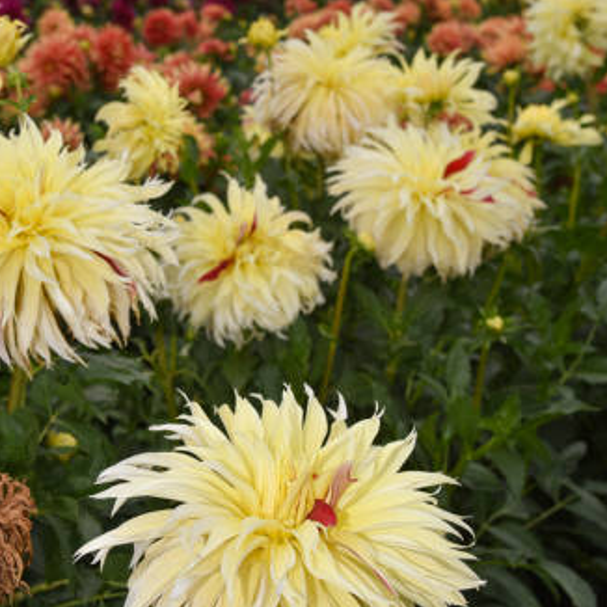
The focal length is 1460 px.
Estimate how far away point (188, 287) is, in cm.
117.4
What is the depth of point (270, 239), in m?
1.184
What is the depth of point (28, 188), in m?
0.931
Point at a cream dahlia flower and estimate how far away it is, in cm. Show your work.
Location: (285, 550)
Edges: (103, 494), (479, 583)
Apparent span = √((479 − 103)² + (583 − 494)²) = 386 px
Physical span ≈ 20.3 cm
Depth = focal length × physical span / apparent span = 1460 × 20.3 / 386 = 76.8 cm
